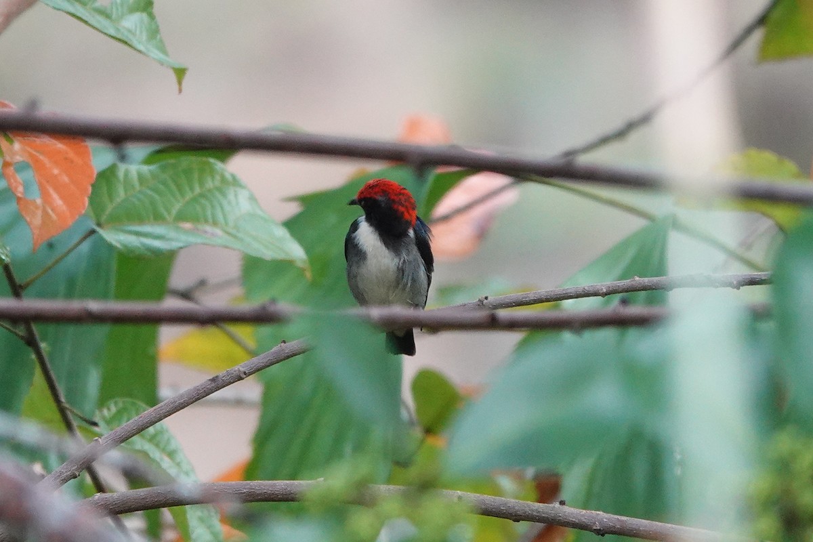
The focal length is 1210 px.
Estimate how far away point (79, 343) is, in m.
0.537
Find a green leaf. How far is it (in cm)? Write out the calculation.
Pixel: (306, 370)
Edge pixels: (304, 475), (328, 190)
Apparent size = √((328 − 304)² + (475 − 190)²) = 286 px
Real size ≈ 13.5 cm
Depth = focal length × real size / apparent size = 1210 × 13.5 / 286 = 57.1 cm
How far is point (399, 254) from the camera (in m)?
0.752
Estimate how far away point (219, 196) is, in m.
0.481
